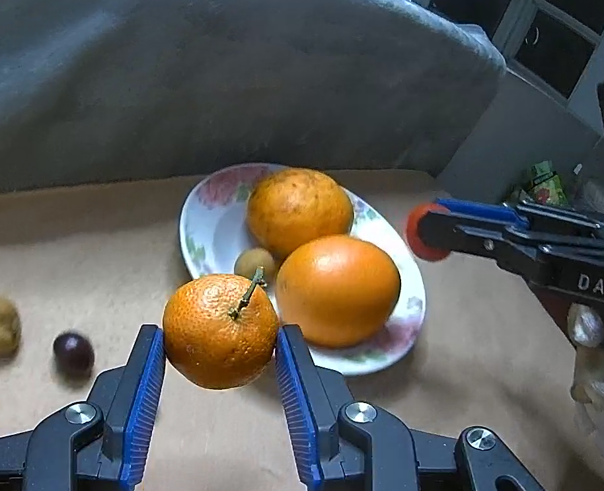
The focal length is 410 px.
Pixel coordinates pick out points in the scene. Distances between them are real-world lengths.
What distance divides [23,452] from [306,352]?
7.5 cm

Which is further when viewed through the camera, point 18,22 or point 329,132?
point 329,132

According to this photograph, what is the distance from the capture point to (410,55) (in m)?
0.326

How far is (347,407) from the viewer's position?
8.5 cm

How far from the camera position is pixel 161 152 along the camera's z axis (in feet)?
0.824

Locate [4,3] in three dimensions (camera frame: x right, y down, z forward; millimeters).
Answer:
(-138, -120, 132)

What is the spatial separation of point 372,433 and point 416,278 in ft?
0.763

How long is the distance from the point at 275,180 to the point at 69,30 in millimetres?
160

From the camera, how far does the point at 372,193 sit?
39.6 cm

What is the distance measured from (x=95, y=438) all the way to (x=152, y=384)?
0.089 ft

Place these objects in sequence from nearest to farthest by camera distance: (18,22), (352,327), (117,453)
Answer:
(117,453) < (18,22) < (352,327)

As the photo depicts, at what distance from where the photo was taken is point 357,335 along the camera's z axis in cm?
22.7

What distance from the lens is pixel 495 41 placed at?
1.580m

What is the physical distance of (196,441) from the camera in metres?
0.181

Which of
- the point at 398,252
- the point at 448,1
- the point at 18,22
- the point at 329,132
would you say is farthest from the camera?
the point at 448,1

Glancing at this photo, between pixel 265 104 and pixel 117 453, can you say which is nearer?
pixel 117 453

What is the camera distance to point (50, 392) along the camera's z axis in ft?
0.529

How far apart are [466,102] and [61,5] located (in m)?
0.417

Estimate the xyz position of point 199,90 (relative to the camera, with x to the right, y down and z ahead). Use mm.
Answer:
(-61, -97, 233)

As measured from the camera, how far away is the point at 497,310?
36.7 centimetres

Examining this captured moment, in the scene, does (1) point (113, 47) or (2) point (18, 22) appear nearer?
(2) point (18, 22)

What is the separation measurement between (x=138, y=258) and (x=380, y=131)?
0.260 metres

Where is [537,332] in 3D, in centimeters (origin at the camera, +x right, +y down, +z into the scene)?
(25.3, 9.1, 37.2)
